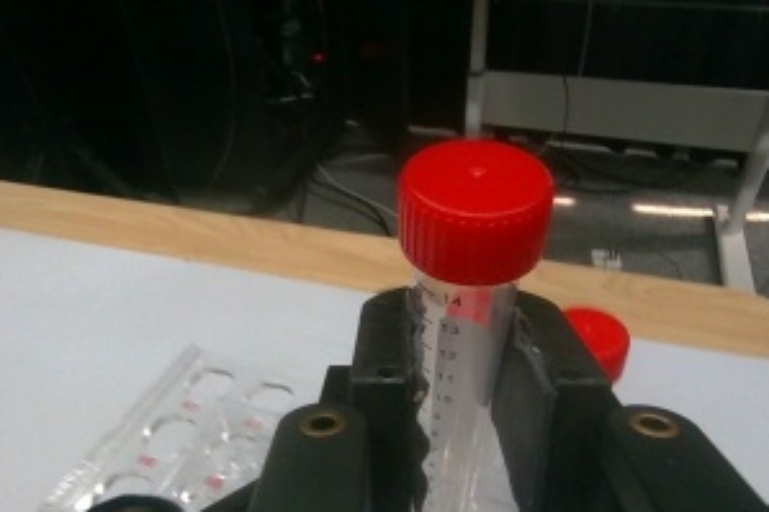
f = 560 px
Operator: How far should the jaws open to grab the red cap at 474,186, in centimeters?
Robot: 1.7
